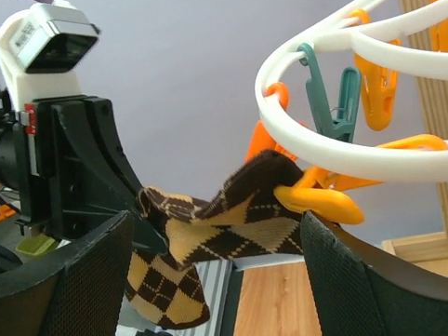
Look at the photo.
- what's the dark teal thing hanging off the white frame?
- It's a plastic clip, like a clothespin.
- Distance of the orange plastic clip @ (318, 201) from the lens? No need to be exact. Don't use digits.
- sixteen centimetres
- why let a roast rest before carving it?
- Resting helps the meat hold on to its juices when it's cut.
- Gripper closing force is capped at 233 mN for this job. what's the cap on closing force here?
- 233 mN
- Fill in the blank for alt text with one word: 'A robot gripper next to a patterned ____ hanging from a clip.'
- Sock
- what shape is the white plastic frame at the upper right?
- It's rounded, with curved ring-like bars.
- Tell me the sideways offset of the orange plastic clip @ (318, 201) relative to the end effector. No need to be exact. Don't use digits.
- right: four centimetres
